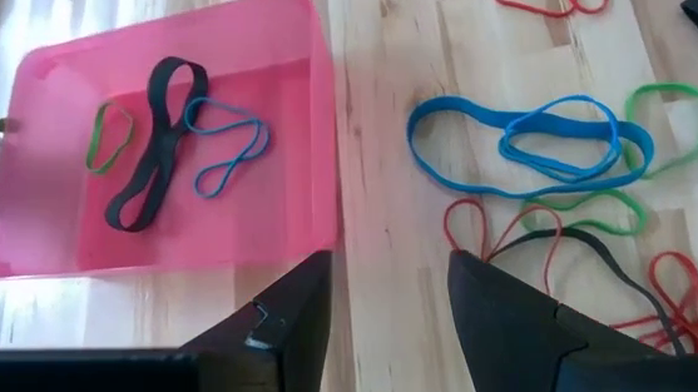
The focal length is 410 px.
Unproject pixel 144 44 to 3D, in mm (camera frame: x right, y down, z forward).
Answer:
(-161, -120, 325)

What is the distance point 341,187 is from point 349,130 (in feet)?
0.149

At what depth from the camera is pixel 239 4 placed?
287 millimetres

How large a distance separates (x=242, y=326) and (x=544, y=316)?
0.051m

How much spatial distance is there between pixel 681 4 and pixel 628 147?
4.20 inches

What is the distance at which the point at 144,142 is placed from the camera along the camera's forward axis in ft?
1.184

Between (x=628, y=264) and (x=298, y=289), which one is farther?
(x=628, y=264)

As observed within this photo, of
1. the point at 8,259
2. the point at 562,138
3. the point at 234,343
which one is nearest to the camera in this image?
the point at 234,343

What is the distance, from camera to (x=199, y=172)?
0.336m

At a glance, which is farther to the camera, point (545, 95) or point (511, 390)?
point (545, 95)

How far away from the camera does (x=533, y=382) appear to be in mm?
65

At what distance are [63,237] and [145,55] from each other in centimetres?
16.9

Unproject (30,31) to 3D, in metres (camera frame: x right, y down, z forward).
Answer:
(-0.344, -0.178, 0.448)

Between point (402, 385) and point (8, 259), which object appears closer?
point (402, 385)

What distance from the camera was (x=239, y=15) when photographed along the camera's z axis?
297mm

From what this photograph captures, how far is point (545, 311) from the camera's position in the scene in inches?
2.75

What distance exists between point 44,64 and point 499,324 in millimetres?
407

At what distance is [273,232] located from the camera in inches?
12.02

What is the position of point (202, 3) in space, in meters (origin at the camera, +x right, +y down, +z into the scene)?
(-0.140, -0.184, 0.391)

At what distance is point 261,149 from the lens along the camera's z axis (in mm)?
324

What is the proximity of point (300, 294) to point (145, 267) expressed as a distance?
11.53 inches

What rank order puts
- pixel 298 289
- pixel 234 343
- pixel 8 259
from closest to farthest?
pixel 234 343
pixel 298 289
pixel 8 259

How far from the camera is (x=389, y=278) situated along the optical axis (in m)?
0.274
